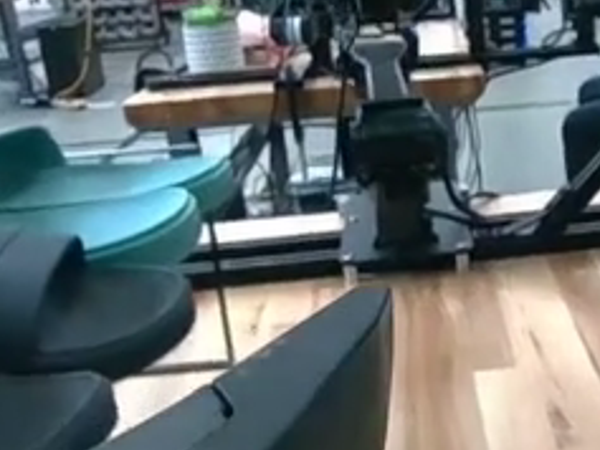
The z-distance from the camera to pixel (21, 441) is 12.0 inches.
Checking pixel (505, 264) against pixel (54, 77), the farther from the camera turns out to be pixel (54, 77).
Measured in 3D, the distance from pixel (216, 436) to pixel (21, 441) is 9.9 inches.
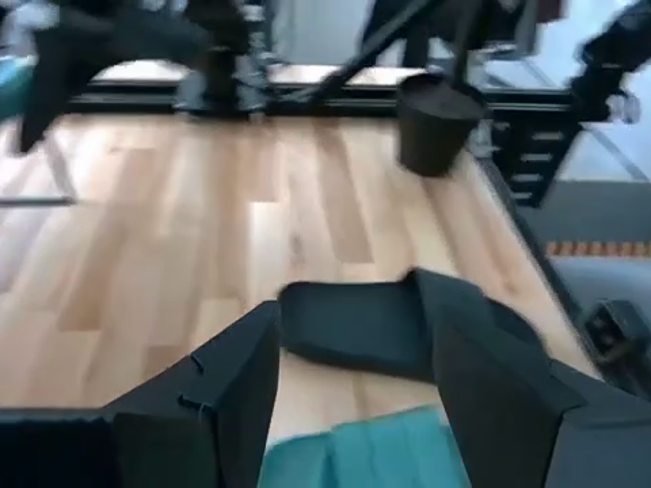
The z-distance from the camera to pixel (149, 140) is 24.5 inches.
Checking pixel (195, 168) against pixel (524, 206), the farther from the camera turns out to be pixel (524, 206).
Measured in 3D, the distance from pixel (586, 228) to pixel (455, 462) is 75.7 inches.
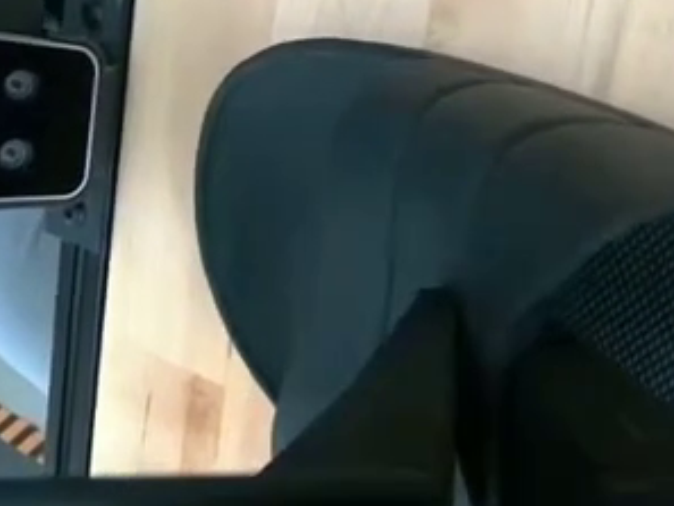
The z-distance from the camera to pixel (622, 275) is 5.0 inches.
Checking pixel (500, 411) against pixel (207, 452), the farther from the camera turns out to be pixel (207, 452).
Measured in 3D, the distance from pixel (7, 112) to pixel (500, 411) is 6.2 inches.
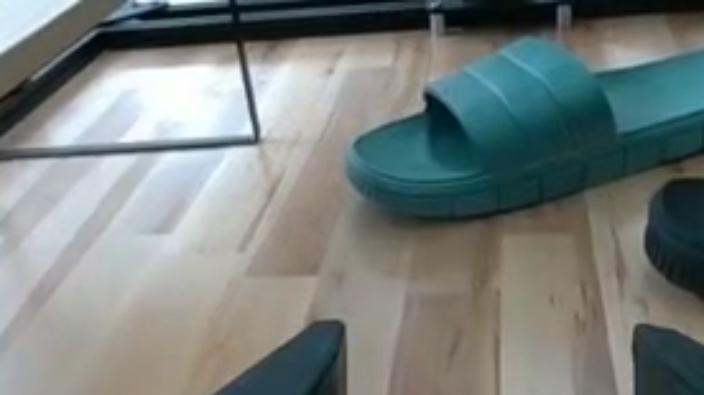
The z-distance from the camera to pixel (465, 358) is 13.5 inches.
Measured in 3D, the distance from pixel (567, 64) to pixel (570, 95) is 0.8 inches.
